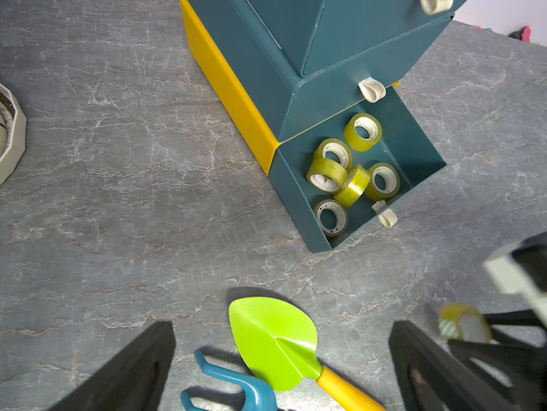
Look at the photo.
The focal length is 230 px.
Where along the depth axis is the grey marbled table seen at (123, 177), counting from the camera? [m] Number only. 0.264
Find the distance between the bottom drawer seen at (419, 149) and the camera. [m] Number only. 0.292
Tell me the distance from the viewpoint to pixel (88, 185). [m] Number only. 0.255
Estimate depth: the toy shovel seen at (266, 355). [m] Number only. 0.234
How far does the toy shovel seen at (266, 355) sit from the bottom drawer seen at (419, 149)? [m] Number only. 0.292
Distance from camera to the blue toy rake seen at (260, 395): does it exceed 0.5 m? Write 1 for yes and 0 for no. 0
